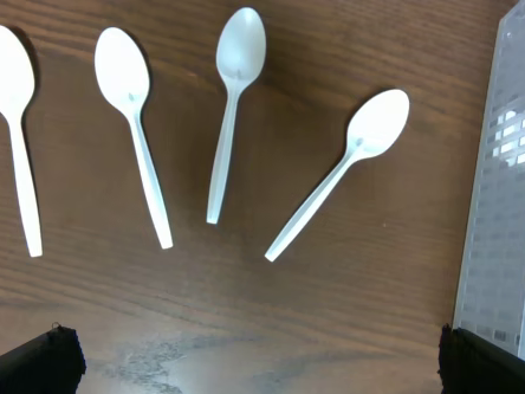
| closer object to fingertips the spoon near x=377, y=123 vs the white plastic utensil near x=5, y=66 | the spoon |
